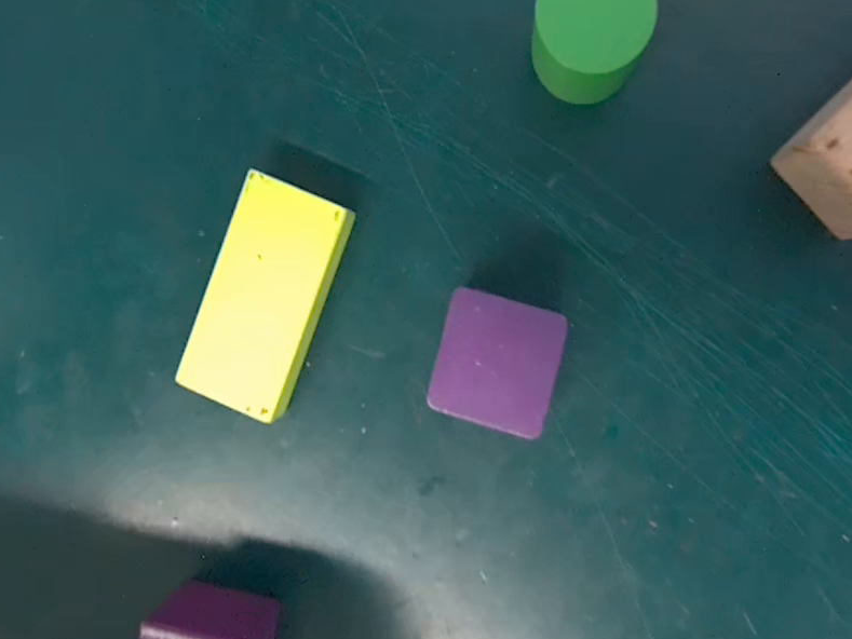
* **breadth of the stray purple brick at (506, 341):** 29 mm
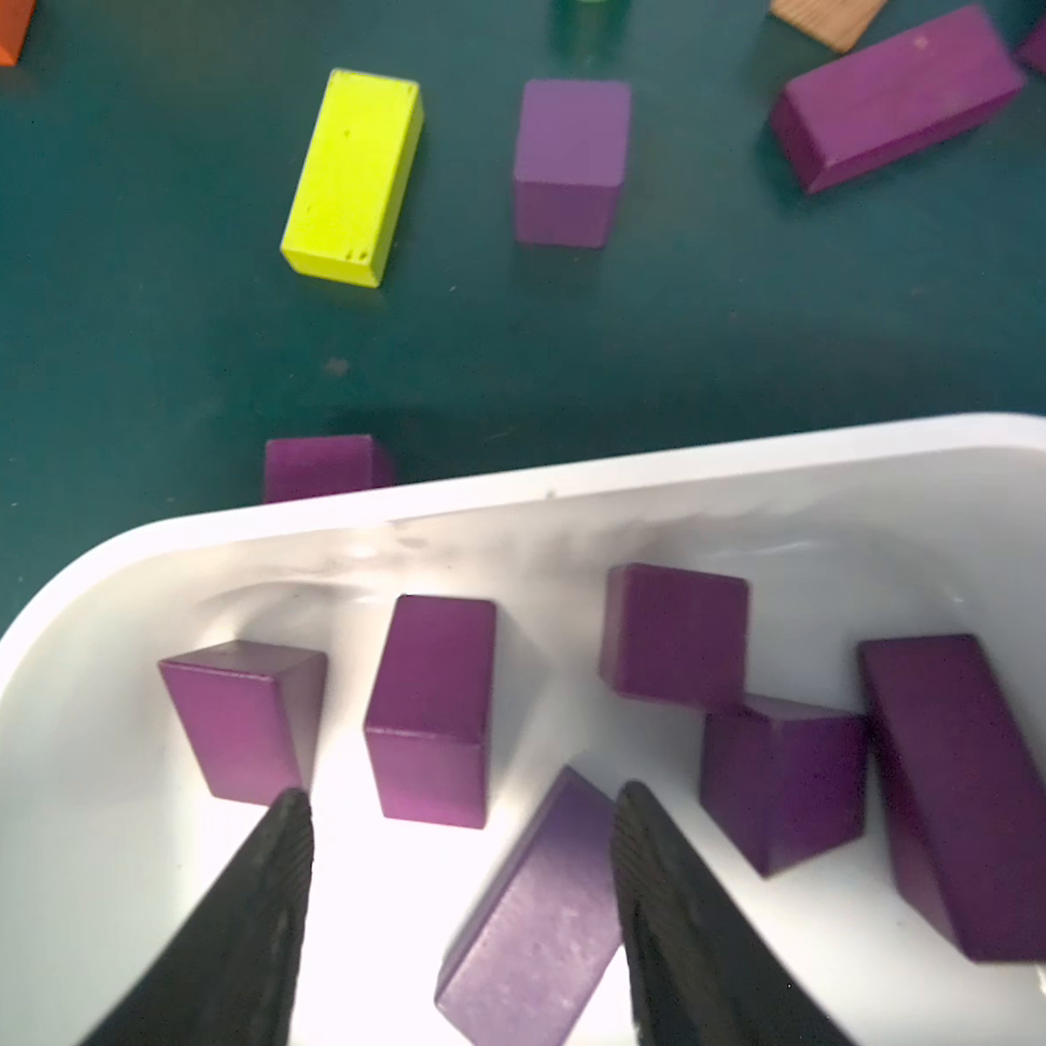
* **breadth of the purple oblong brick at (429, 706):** 29 mm
